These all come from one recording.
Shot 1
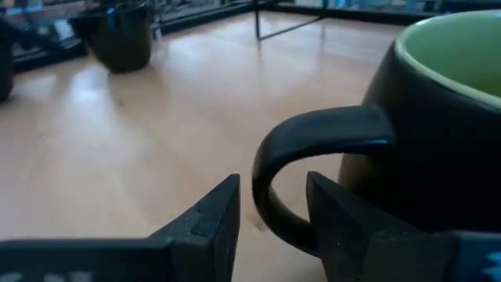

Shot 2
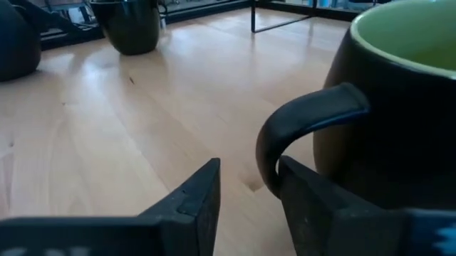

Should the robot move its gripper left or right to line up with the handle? right
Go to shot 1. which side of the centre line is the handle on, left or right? right
